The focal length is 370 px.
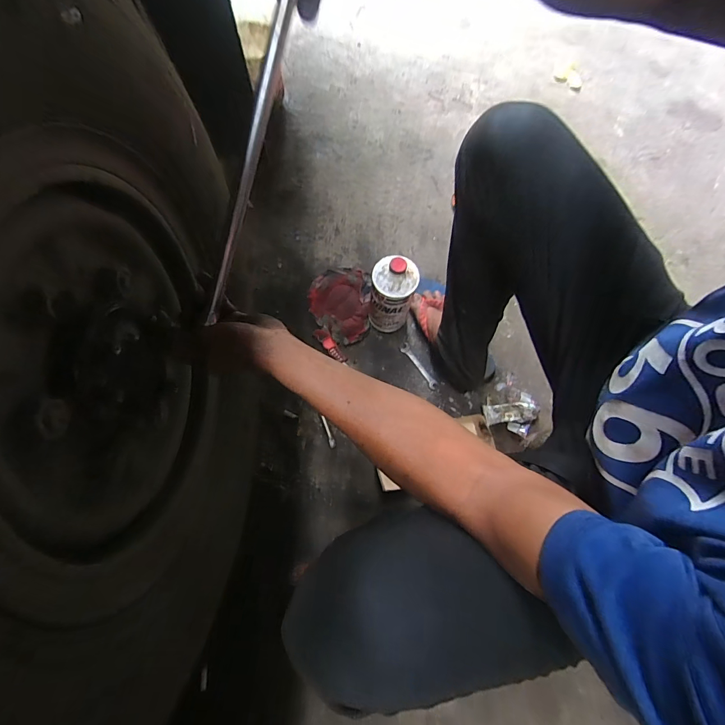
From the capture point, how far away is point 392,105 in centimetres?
102.9

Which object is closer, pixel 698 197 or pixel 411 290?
pixel 411 290

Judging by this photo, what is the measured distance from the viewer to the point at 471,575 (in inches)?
10.89

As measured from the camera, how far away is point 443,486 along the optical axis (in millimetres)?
321

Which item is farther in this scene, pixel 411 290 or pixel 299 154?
pixel 299 154

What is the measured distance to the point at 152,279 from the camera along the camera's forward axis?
1.460 feet

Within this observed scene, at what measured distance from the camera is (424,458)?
332mm

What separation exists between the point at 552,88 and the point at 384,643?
138.3 centimetres

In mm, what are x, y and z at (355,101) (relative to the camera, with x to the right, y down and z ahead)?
(-20, -726, 1033)

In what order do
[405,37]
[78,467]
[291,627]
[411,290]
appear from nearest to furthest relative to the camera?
1. [291,627]
2. [78,467]
3. [411,290]
4. [405,37]

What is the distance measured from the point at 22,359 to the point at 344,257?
2.274 ft

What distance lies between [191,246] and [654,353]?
50.6 centimetres

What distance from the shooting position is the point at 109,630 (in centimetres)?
29.4

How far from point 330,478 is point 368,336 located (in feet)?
1.017

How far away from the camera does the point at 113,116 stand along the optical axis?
311 mm

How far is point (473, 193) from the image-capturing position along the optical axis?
46.9 centimetres

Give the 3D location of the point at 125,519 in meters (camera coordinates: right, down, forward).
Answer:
(-0.237, 0.158, 0.372)

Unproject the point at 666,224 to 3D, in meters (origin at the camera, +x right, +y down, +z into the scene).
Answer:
(0.768, -0.350, 0.937)

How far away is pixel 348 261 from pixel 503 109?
19.36 inches

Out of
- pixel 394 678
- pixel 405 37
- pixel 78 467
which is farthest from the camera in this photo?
pixel 405 37

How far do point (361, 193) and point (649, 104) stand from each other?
883 mm

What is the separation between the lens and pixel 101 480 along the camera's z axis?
0.351m

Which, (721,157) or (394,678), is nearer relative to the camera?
(394,678)
